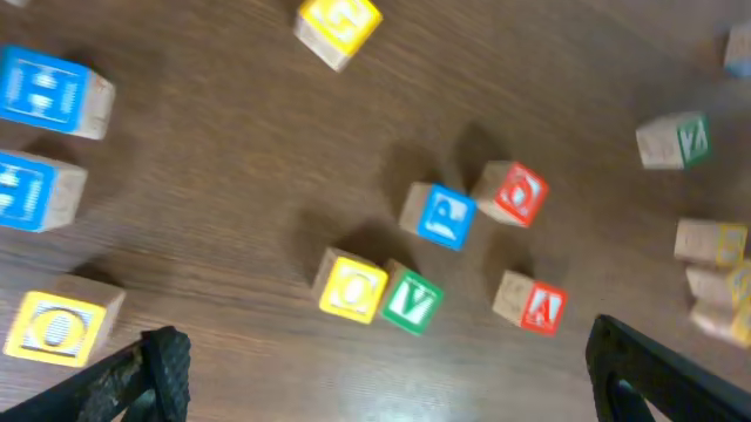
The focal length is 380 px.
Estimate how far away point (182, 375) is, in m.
0.09
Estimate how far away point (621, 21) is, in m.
0.28
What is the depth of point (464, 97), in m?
0.25
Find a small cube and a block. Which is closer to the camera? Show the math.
Small cube: at (674, 142), depth ~ 27.1 cm
Block: at (59, 97), depth ~ 16.2 cm
Comparison: 16.2 < 27.1
Closer to the camera: block
